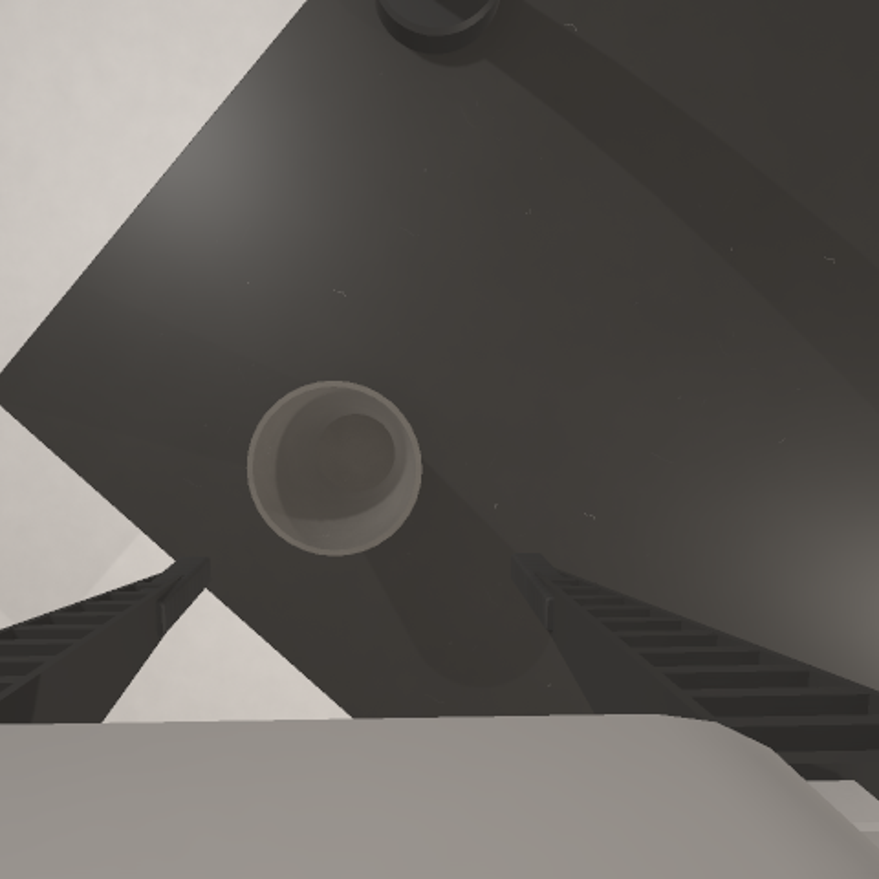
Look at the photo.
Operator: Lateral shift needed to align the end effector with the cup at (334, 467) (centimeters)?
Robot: Roughly 2.9 centimeters to the left for the cup at (334, 467).
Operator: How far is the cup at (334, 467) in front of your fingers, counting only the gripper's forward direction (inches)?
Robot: Roughly 8.6 inches.
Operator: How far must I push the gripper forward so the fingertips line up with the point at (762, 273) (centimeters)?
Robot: Approximately 21.5 centimeters.
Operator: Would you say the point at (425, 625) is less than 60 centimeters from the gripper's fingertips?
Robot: Yes.
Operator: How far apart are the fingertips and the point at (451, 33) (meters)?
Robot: 0.366 meters from the fingertips.
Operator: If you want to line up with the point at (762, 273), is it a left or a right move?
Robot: Right.
